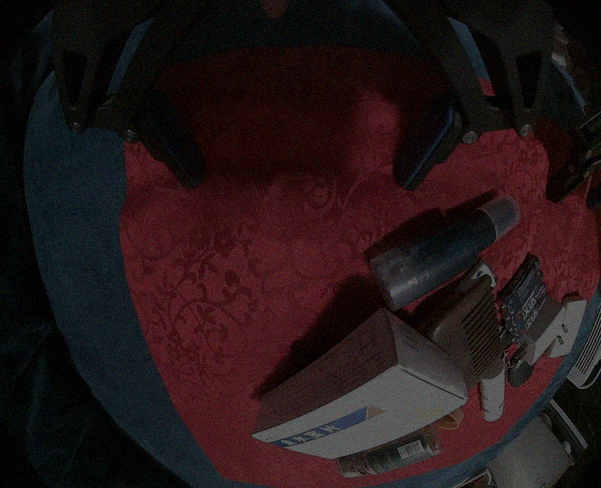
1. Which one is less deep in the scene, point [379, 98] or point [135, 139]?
point [135, 139]
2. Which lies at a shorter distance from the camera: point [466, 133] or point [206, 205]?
point [466, 133]
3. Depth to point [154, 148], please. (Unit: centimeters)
7.2
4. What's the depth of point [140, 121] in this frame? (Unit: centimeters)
5.7
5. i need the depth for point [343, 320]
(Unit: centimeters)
11.8
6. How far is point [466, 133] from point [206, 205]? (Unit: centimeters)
11.9
